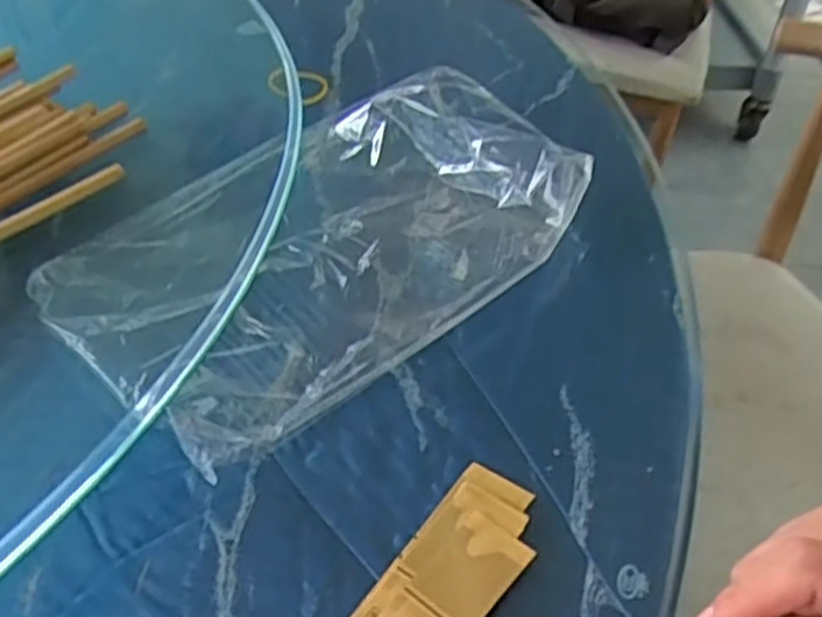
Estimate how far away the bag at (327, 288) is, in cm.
45.6
